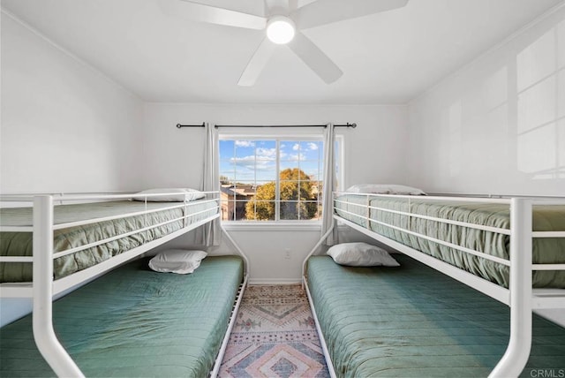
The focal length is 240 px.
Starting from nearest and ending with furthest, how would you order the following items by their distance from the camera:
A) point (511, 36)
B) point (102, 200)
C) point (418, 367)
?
point (418, 367), point (511, 36), point (102, 200)

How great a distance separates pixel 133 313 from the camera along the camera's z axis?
1.65 m

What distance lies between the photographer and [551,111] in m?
1.56

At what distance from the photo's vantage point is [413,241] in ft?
4.38

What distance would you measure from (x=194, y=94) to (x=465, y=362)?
327 cm

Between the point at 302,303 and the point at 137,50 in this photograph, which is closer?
the point at 137,50

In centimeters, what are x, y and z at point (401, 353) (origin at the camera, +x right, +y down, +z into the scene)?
(61, 85, 121)

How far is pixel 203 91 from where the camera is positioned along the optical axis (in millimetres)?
2746

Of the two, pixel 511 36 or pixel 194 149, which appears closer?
pixel 511 36

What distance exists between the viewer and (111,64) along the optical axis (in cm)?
222

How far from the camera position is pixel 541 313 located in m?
1.67

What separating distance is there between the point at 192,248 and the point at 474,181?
323 cm

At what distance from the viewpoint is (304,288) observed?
295 centimetres

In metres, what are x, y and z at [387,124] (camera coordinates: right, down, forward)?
(1.43, -0.87, 3.20)

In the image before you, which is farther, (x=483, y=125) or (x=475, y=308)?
(x=483, y=125)

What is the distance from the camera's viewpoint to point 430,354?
121cm

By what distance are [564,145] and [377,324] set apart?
5.34 feet

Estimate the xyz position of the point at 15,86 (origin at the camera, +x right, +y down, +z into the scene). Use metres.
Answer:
(-1.83, -0.71, 1.62)

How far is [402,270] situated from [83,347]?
2554mm

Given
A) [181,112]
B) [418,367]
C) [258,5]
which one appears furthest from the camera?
[181,112]

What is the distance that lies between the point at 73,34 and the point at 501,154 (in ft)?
11.4

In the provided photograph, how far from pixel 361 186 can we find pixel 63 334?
104 inches

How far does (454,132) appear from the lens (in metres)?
2.42
